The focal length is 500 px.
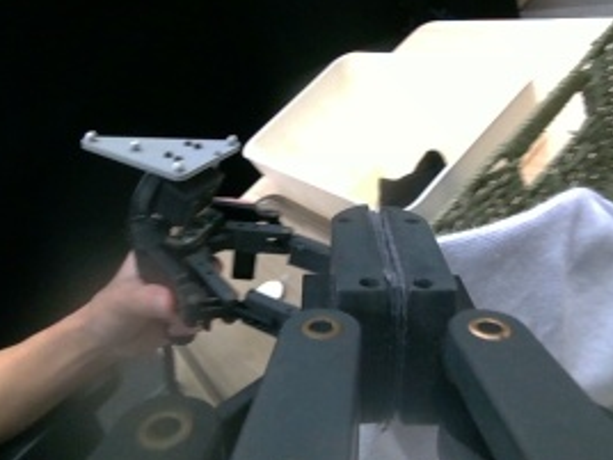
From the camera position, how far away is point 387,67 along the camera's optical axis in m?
0.586

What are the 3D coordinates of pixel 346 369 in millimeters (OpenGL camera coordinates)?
(5, -18, -63)

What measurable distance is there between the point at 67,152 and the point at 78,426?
90.3 centimetres

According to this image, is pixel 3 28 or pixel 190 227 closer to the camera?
pixel 190 227

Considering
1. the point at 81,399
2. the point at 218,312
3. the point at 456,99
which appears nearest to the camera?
the point at 218,312

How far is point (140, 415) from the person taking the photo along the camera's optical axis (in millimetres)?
58

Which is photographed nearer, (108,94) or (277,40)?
(108,94)

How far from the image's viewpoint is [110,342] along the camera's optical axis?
0.398m

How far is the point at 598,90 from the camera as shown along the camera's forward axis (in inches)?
13.33

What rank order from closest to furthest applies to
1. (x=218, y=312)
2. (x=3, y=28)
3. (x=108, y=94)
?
(x=218, y=312)
(x=3, y=28)
(x=108, y=94)

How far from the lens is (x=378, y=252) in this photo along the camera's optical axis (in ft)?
0.311

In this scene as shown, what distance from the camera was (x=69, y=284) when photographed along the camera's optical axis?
4.406ft

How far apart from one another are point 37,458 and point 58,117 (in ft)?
3.038

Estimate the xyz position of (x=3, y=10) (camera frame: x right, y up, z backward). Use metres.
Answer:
(-0.652, 0.475, -1.082)

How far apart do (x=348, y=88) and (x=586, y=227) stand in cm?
52.1

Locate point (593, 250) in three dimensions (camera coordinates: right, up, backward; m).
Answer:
(0.093, -0.007, -0.156)

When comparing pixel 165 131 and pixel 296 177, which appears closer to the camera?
pixel 296 177

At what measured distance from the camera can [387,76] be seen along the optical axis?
0.600 metres

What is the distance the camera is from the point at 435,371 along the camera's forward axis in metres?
0.083

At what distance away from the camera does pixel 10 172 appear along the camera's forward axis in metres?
1.184

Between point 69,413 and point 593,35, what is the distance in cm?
66.9

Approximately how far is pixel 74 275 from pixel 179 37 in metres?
0.684

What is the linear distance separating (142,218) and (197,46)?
1.118 meters
